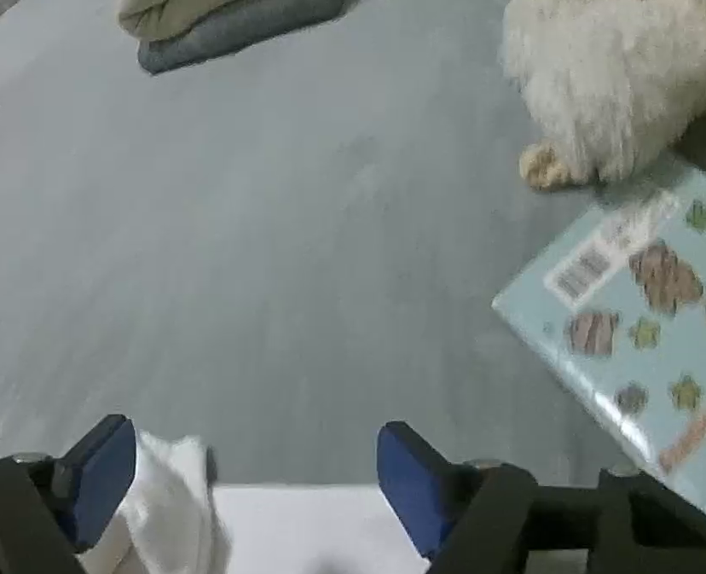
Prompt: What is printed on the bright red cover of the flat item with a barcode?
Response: The item with the barcode is light blue rather than red, and it has brown shapes and stars printed on it.

Prompt: what is distance between the white plush toy at (676, 54) and point (563, 397)
Answer in a sentence.
Response: The Euclidean distance from the white plush toy at (676, 54) to point (563, 397) measures 13 centimeters.

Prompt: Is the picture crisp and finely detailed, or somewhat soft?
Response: It is somewhat soft and blurry, with little fine detail.

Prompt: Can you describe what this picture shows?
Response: A gripper with blue pads is above a grey fabric surface holding folded cloth, a fluffy white plush toy, a light blue patterned item with a barcode, and some white material near the gripper.

Prompt: Give the depth of the white plush toy at (676, 54) relative to the camera. Answer in a sentence.
Response: The distance from the camera to the white plush toy at (676, 54) is 20 centimeters.

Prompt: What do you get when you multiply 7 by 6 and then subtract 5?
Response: 37

